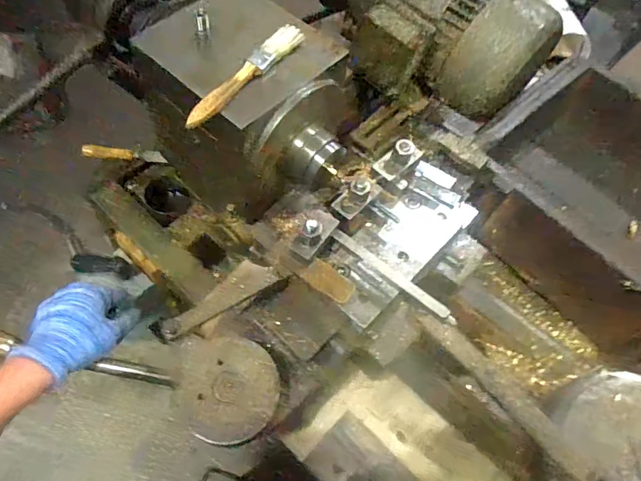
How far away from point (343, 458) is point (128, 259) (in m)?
0.432

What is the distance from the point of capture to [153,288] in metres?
0.668

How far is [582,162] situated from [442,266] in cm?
40.3

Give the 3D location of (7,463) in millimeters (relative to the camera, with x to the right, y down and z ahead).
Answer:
(-810, 578, 1091)

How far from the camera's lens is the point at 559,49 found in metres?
0.933

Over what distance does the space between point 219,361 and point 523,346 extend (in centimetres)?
33.7

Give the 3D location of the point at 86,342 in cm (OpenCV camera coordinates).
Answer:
(-22.2, 9.7, 40.8)

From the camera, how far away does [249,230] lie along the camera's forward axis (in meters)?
0.562

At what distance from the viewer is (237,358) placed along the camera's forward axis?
43.5 cm

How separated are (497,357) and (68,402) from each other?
1143 millimetres

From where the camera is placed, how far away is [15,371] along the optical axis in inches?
14.49

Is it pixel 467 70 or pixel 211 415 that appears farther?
pixel 467 70

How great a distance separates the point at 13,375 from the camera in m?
0.365

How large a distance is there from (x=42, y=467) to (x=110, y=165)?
36.55 inches

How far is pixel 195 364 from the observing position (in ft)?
1.402

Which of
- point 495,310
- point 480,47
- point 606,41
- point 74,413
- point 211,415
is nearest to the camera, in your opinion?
point 211,415

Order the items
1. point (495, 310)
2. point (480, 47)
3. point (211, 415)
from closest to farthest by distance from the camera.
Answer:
point (211, 415) < point (495, 310) < point (480, 47)

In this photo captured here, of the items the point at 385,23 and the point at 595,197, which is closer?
the point at 385,23

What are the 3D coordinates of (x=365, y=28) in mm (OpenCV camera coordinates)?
(63, -311, 683)

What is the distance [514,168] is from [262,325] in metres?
0.510

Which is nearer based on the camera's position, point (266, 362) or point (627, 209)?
point (266, 362)

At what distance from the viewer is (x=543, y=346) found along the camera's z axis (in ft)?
1.726

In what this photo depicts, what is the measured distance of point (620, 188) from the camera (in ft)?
2.558
